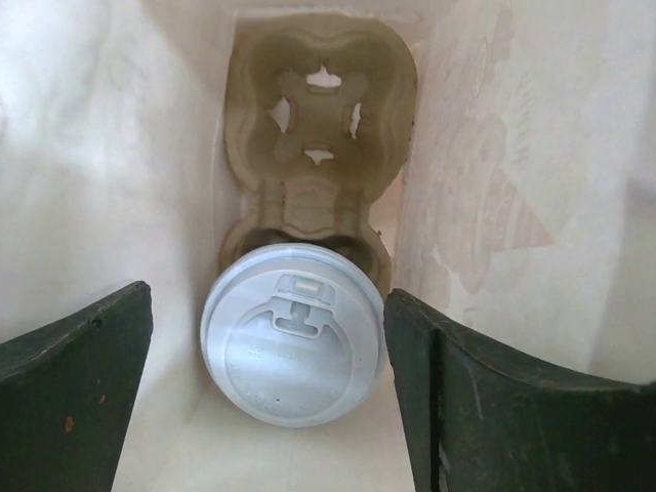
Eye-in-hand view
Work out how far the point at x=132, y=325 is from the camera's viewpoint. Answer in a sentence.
In this image, the depth of the point at x=132, y=325 is roughly 13 centimeters.
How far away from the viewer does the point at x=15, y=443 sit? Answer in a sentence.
Looking through the camera, the point at x=15, y=443 is about 7 centimeters away.
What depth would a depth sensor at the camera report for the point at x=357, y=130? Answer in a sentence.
Judging by eye, the point at x=357, y=130 is 21 centimeters from the camera.
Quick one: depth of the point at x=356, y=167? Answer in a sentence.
The distance between the camera and the point at x=356, y=167 comes out to 21 centimeters.
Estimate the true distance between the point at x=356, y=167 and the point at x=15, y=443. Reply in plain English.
Straight-line distance, the point at x=356, y=167 to the point at x=15, y=443: 17 centimeters.
